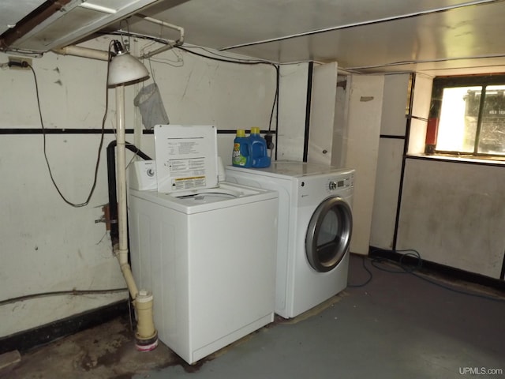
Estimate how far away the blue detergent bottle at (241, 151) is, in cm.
249.4
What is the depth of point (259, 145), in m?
2.482
